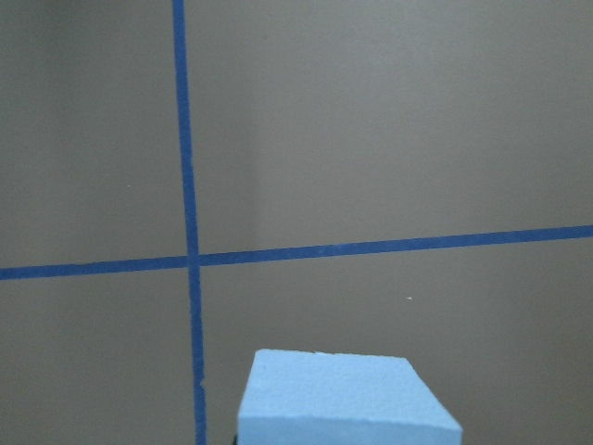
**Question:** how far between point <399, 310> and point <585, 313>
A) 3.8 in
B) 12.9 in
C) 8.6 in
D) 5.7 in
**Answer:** D

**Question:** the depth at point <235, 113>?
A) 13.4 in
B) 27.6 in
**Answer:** A

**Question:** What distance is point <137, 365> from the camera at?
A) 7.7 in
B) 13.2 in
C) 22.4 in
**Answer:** B

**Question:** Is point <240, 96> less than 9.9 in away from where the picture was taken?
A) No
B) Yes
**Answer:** A

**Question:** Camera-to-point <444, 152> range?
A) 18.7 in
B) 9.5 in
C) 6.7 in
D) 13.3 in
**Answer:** D

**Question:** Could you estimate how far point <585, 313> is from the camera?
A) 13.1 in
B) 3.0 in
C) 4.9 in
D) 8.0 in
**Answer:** A

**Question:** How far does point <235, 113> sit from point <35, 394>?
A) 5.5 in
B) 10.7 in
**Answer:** B

